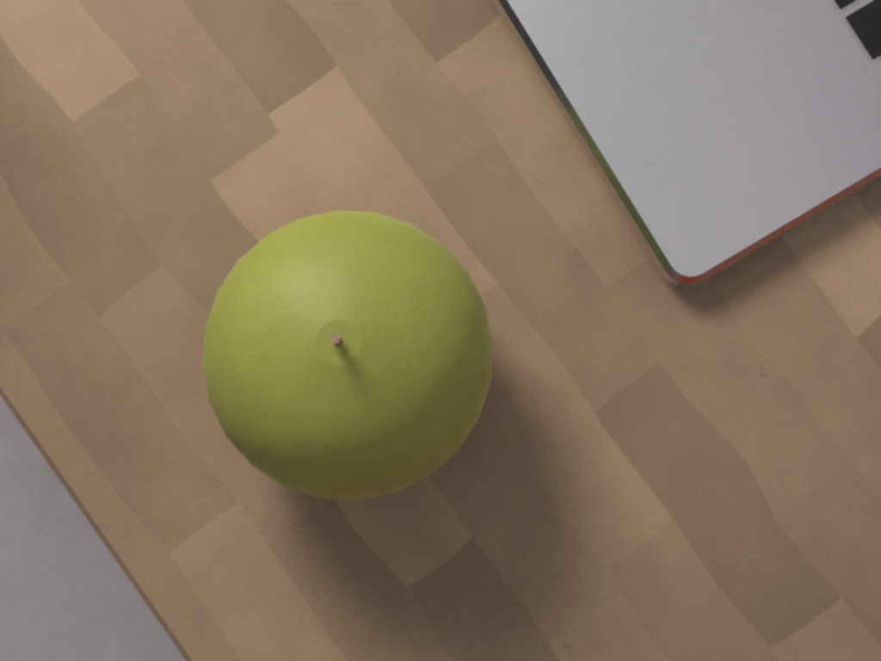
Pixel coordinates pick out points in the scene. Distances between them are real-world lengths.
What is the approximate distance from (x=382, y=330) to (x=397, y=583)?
0.104 metres

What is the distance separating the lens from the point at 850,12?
1.436 feet

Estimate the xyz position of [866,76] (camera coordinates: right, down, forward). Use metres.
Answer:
(0.134, -0.080, 0.436)

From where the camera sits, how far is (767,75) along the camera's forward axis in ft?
1.430

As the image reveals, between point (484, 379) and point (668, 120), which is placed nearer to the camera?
point (484, 379)

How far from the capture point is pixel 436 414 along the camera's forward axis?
0.372 metres

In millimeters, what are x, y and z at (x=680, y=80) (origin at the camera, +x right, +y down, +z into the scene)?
(76, -79, 436)

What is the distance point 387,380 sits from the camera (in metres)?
0.363

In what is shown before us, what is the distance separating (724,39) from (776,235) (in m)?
0.064

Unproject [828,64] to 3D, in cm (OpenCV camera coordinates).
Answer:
(12.2, -8.4, 43.6)

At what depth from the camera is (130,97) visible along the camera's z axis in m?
0.448

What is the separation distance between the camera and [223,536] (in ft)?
1.422

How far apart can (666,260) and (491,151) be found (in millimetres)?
67

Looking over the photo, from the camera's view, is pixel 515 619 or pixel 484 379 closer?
pixel 484 379

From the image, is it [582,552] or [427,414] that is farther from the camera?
[582,552]

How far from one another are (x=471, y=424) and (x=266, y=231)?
10.2 cm

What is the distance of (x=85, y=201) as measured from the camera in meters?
0.445

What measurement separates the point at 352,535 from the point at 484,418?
0.055 meters

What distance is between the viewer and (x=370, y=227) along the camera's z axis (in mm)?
380

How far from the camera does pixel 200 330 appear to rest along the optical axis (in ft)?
1.445

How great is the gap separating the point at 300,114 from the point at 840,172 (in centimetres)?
17.2
